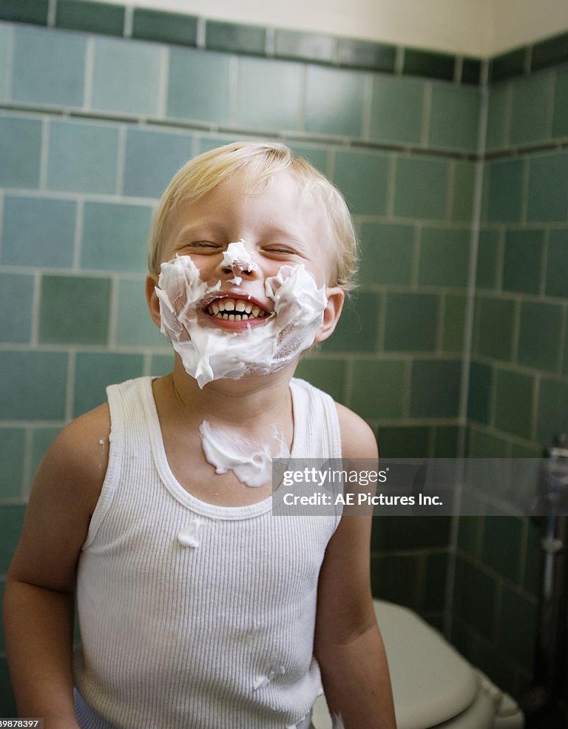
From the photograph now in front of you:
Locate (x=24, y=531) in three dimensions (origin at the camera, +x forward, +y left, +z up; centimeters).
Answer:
(81, 29, -19)

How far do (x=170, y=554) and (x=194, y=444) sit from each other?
0.40 feet

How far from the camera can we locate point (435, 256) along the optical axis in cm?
148

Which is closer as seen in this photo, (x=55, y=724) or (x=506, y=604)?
(x=55, y=724)

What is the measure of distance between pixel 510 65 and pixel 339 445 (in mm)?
918

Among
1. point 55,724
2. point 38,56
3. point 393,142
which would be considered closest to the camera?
point 55,724

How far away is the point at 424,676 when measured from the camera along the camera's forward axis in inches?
44.5

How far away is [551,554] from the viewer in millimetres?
1205

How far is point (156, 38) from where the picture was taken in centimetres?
126

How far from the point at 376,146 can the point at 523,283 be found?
1.27 feet

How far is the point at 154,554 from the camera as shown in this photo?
77cm

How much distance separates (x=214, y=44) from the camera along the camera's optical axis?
4.24 ft

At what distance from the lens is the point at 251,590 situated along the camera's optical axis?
2.61ft

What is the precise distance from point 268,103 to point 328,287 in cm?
62

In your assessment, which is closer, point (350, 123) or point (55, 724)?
point (55, 724)

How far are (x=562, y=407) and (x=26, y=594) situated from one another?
915 mm

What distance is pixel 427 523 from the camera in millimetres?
1538

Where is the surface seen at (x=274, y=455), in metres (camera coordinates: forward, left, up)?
(0.85, 0.01, -0.11)

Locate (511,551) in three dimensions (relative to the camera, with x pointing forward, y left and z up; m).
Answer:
(1.39, -0.43, -0.35)

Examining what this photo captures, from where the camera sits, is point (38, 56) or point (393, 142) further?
point (393, 142)

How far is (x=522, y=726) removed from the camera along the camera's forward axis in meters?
1.19

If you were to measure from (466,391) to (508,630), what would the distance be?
0.47 meters

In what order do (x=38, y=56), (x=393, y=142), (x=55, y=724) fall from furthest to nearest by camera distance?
(x=393, y=142) → (x=38, y=56) → (x=55, y=724)
